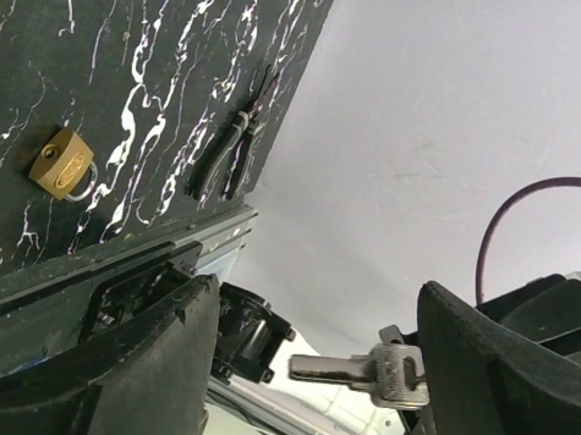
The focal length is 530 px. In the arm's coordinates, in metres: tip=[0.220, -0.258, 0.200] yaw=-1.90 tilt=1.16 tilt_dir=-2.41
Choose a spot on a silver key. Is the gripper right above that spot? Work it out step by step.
Silver key: at (365, 373)
Going straight down, the gripper lands: left of the image
Error right in the image ≈ -0.014 m, after correcting for the viewing angle (in raw pixels, the point is right of the landing spot)
Error up in the image ≈ -0.013 m
Image right, in the arm's axes = (cos(yaw), sin(yaw)) = (cos(-1.90), sin(-1.90)) = (-0.323, -0.946)
Image up, in the arm's axes = (-sin(yaw), cos(yaw)) = (0.946, -0.323)
Move = error right * image right + error up * image up = -0.014 * (-0.323, -0.946) + (-0.013) * (0.946, -0.323) = (-0.008, 0.017) m
Goal = tip + move = (0.220, -0.258) + (-0.008, 0.017) = (0.212, -0.241) m
Length of the move = sqrt((-0.008)^2 + 0.017^2) = 0.019 m
Lined up (within 0.02 m)? 0.019 < 0.02, so yes
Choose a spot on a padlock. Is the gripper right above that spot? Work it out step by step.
Padlock: at (62, 163)
Going straight down, the gripper lands: left of the image
Error right in the image ≈ 0.012 m
Error up in the image ≈ -0.145 m
Image right, in the arm's axes = (cos(yaw), sin(yaw)) = (cos(-1.90), sin(-1.90)) = (-0.323, -0.946)
Image up, in the arm's axes = (-sin(yaw), cos(yaw)) = (0.946, -0.323)
Move = error right * image right + error up * image up = 0.012 * (-0.323, -0.946) + (-0.145) * (0.946, -0.323) = (-0.141, 0.035) m
Goal = tip + move = (0.220, -0.258) + (-0.141, 0.035) = (0.079, -0.223) m
Length of the move = sqrt((-0.141)^2 + 0.035^2) = 0.145 m
Lined up (within 0.02 m)? 0.145 >= 0.02, so no
